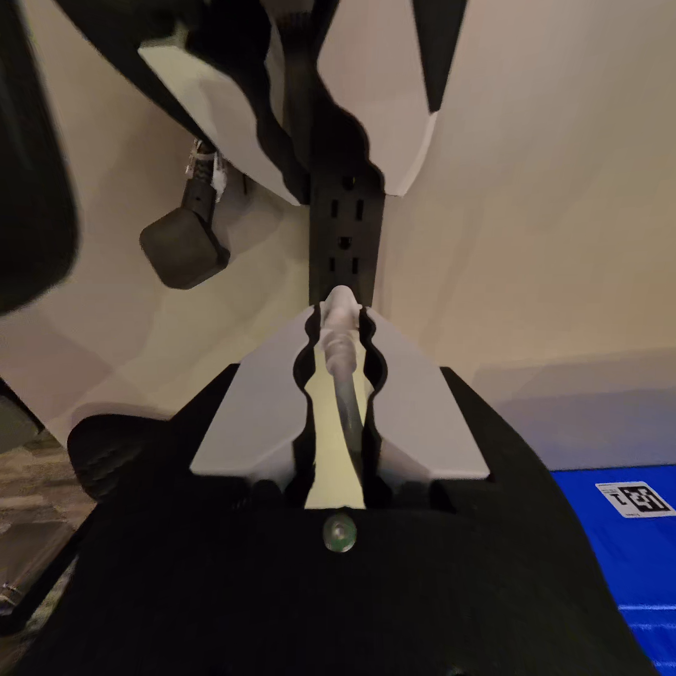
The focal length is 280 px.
Input: Out of the spot at pixel x=321, y=62 and the spot at pixel x=645, y=192, which is closer in?
(A) the spot at pixel x=321, y=62 (B) the spot at pixel x=645, y=192
Output: (A)
Input: If I drew a straight line from the spot at pixel x=645, y=192 to the spot at pixel x=670, y=330, how long would it be?
(A) 3.1cm (B) 10.3cm (C) 5.6cm (D) 18.8cm
Output: (B)
Input: quick check: the spot at pixel x=669, y=564 or the spot at pixel x=296, y=145 closer to cam?
(A) the spot at pixel x=669, y=564 (B) the spot at pixel x=296, y=145
Output: (B)
Input: Less than 30cm from the camera: is that where the spot at pixel x=357, y=236 is?
(A) Yes (B) No
Output: (A)
Input: How much distance separates the camera from the spot at pixel x=670, y=330?
(A) 33.1cm (B) 19.6cm
Output: (B)
Input: What's the range from the camera to the spot at pixel x=30, y=670?
(A) 3.8cm (B) 10.1cm (C) 6.2cm
Output: (A)
Input: distance the spot at pixel x=30, y=670 and the spot at pixel x=321, y=62
(A) 13.3cm (B) 27.0cm
Output: (A)
